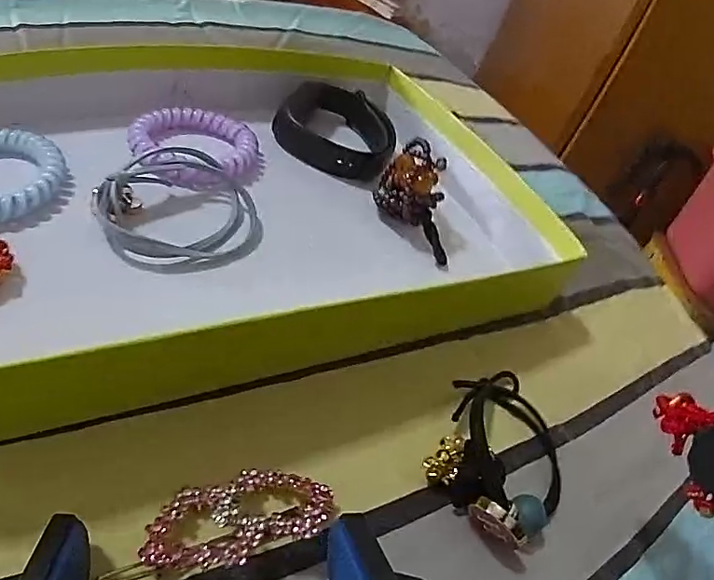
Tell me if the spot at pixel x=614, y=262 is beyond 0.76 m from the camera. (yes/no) No.
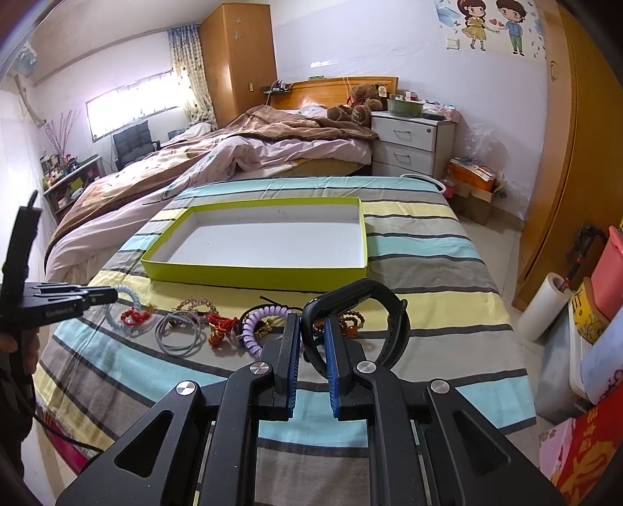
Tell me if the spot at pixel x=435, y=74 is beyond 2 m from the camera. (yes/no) No.
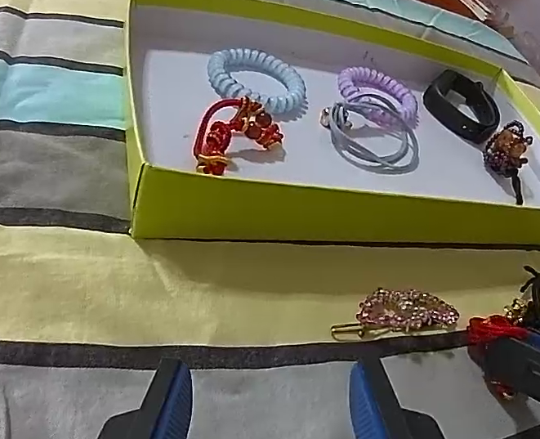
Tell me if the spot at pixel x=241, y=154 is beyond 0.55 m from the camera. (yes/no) No.
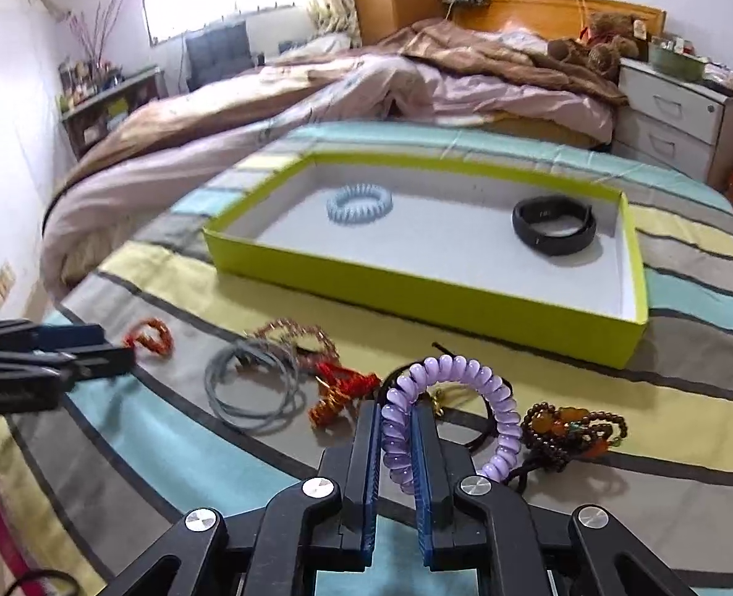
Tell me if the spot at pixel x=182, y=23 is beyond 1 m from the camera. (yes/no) Yes.
